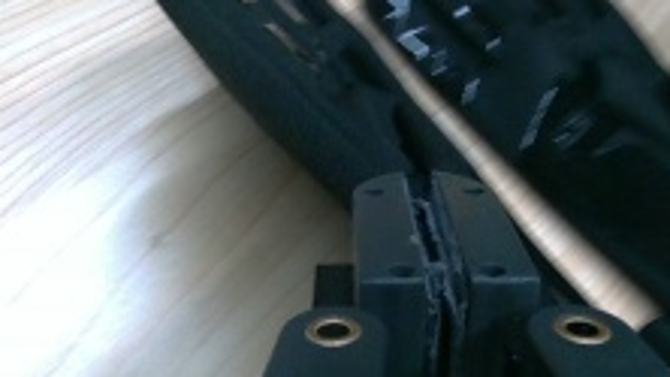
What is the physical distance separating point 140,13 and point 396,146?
0.095 metres

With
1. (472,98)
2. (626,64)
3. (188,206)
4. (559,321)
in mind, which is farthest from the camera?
(626,64)

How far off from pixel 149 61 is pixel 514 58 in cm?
11.5

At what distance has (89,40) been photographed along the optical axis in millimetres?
195

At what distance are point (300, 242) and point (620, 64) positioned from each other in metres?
0.138

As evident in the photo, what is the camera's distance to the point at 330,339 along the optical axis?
76mm

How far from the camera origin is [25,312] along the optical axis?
0.146 metres

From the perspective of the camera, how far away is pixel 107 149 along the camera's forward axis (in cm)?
17.5

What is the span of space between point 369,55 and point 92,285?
96mm

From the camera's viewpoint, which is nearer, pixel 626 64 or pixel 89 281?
pixel 89 281

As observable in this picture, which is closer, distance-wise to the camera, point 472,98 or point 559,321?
point 559,321

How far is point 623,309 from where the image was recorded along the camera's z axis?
0.603 feet

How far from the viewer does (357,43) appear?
19.1 centimetres

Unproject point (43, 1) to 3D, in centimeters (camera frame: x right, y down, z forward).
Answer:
(-8.4, -5.4, 20.0)

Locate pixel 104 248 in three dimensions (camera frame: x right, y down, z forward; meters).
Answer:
(-0.055, 0.015, 0.159)

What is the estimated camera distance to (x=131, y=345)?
0.147 metres

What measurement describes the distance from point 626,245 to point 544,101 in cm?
5.2

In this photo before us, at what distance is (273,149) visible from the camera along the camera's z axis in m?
0.188

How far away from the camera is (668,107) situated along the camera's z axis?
0.227 m

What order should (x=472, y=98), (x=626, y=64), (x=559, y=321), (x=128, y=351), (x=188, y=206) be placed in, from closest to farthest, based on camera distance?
(x=559, y=321) → (x=128, y=351) → (x=188, y=206) → (x=472, y=98) → (x=626, y=64)

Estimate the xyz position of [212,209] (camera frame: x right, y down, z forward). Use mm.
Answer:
(-31, 6, 171)

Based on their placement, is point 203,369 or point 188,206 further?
point 188,206

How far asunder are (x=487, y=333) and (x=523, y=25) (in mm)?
168
